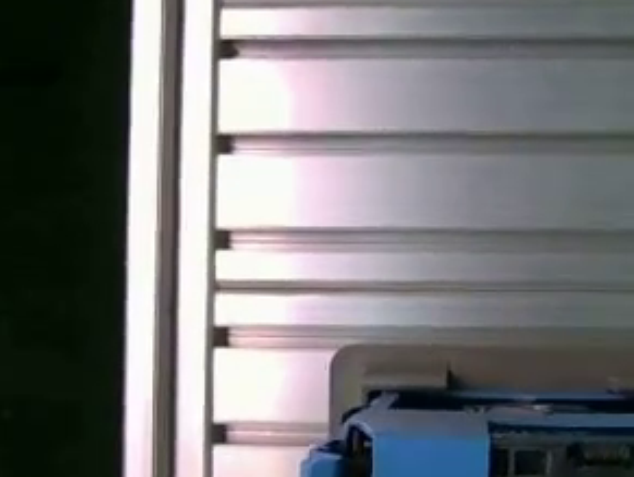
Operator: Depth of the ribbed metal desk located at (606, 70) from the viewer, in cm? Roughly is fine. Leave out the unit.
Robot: 34
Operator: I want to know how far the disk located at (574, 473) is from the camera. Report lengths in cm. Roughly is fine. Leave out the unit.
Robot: 19
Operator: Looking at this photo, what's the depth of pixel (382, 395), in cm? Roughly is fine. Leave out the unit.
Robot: 30
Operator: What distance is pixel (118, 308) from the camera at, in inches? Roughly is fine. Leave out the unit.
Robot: 46
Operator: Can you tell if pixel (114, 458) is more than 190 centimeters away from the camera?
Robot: nope
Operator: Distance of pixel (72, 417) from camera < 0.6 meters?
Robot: nope
